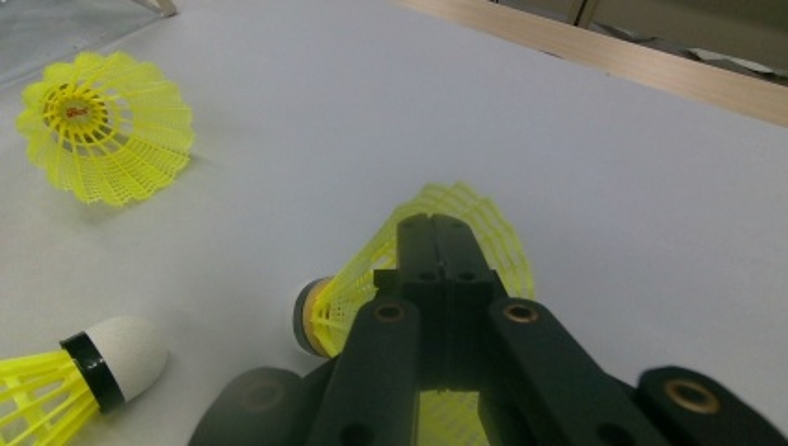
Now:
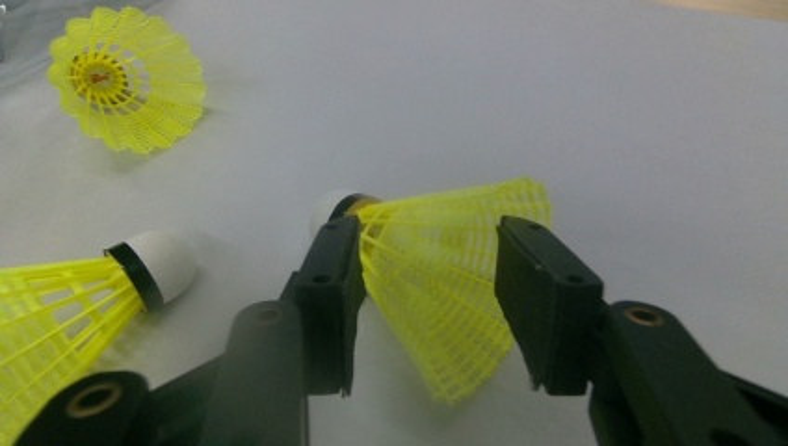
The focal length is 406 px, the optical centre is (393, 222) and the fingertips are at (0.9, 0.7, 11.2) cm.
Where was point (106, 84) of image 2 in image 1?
[84, 119]
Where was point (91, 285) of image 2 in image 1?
[40, 393]
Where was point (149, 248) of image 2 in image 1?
[113, 342]
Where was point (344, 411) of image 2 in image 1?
out of view
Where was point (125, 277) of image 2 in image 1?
[81, 380]
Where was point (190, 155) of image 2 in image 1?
[170, 208]
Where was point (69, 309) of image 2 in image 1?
[13, 426]
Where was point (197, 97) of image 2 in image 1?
[184, 145]
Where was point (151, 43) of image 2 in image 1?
[139, 85]
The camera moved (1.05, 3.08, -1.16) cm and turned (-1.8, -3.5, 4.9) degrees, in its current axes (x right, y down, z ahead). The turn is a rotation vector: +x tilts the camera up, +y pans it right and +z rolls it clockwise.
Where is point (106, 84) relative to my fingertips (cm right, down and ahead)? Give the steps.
Same point in image 1: (84, 119)
Lens distortion: small
With the camera's turn undone = (84, 119) rotated by (1.8, 3.5, -4.9) degrees = (112, 135)
Disparity in y = 135 − 84 = 51 px
Pixels from centre = 135 − 222 = -87 px
Depth = (focal length × move down − pixels from centre × move ahead) ÷ disparity = (406 × 3.08 − (-87) × (-1.16)) ÷ 51 = (1250.48 − 100.92) ÷ 51 = 1149.56 ÷ 51 = 22.5 cm
Right of the camera ≈ -16.1 cm
Down from the camera ≈ -7.7 cm
Offset = (right, down, depth) − fingertips = (-16.1, -7.7, 22.5) − (0.9, 0.7, 11.2) = (-17.0, -8.4, 11.3) cm
Is that point where the fingertips would close? no
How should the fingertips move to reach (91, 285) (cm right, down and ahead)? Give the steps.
Same point in image 1: (40, 393)
Lens distortion: small
With the camera's turn undone = (40, 393) rotated by (1.8, 3.5, -4.9) degrees = (100, 397)
Disparity in y = 397 − 285 = 112 px
Pixels from centre = 397 − 222 = 175 px
Depth = (focal length × move down − pixels from centre × move ahead) ÷ disparity = (406 × 3.08 − 175 × (-1.16)) ÷ 112 = (1250.48 − (-203)) ÷ 112 = 1453.48 ÷ 112 = 13.0 cm
Right of the camera = (x − centre x) × depth ÷ focal length = (91 − 393) × 13.0 ÷ 406 = -9.7 cm
Down from the camera = (y − centre y) × depth ÷ focal length = (285 − 222) × 13.0 ÷ 406 = 2.0 cm
Offset = (right, down, depth) − fingertips = (-9.7, 2.0, 13.0) − (0.9, 0.7, 11.2) = (-10.6, 1.3, 1.8) cm
Is that point where the fingertips would close? no
